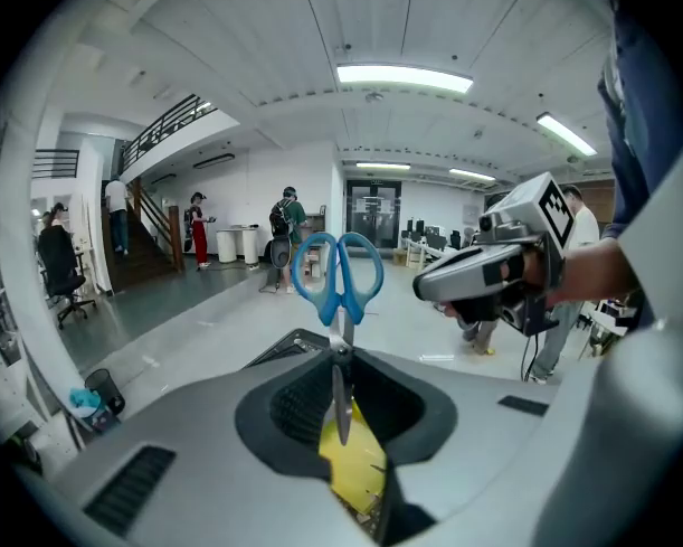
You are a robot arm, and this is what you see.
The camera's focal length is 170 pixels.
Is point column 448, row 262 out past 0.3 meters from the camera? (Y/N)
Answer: N
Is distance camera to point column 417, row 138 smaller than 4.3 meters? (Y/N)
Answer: Y
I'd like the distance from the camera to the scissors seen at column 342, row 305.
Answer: 0.12 meters
